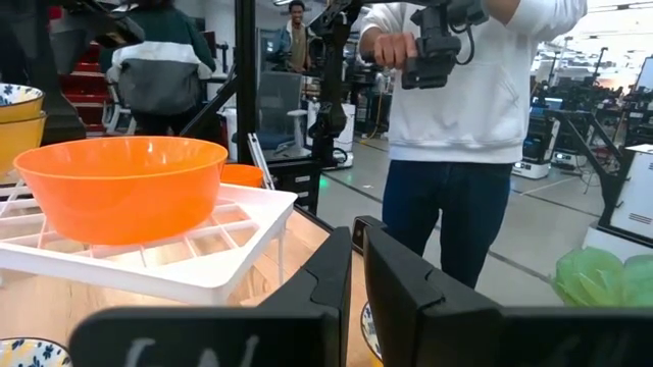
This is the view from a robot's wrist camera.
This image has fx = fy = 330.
Pixel column 550, row 67 to pixel column 178, row 203, how far? Give it in centimeters. 505.3 cm or so.
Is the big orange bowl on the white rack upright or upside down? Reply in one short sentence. The big orange bowl is upright.
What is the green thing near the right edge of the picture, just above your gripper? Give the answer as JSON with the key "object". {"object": "succulent-like plant"}
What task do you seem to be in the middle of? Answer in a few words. Handling bowls at a rack
what depth is the person at column 460, row 92 at
Give it in centimeters. I'd say 70.7 cm.
